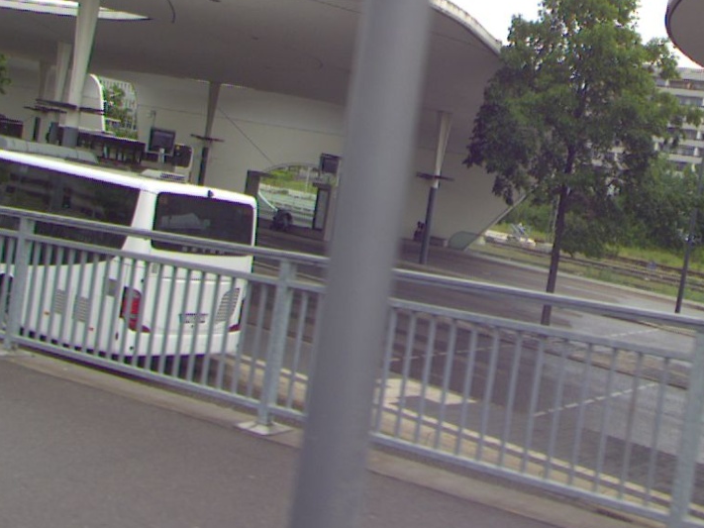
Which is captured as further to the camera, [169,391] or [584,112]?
[584,112]

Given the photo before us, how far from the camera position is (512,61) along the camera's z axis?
25765 millimetres

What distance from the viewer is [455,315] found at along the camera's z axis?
4.95 meters

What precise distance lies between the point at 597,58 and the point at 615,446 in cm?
1160

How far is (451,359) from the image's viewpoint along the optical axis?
16.3ft

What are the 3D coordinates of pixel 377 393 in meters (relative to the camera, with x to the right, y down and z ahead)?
(0.51, 2.22, 17.48)

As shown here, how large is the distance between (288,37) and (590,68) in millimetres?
7760

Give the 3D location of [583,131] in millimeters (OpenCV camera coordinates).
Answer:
(6102, -3367, 25050)

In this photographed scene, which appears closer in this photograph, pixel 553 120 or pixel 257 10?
pixel 257 10

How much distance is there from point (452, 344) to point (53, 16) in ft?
118

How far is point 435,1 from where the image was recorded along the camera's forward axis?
2088 millimetres

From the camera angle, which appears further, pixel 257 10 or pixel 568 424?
pixel 257 10

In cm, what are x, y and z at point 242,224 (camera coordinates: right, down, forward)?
(-181, -65, 1722)

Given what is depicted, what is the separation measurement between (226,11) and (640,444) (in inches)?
517

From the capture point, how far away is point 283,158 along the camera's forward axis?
6271 cm

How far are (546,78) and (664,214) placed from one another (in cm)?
509

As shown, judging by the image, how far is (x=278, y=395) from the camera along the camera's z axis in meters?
16.9

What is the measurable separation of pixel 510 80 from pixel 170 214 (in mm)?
13103

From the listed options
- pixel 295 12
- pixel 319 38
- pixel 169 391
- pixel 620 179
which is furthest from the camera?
pixel 620 179

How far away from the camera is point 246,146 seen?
64842 mm

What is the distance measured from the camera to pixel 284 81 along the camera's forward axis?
132ft

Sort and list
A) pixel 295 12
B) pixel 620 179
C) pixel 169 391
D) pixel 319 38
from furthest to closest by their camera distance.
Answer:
1. pixel 620 179
2. pixel 319 38
3. pixel 295 12
4. pixel 169 391

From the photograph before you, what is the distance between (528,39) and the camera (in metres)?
26.2
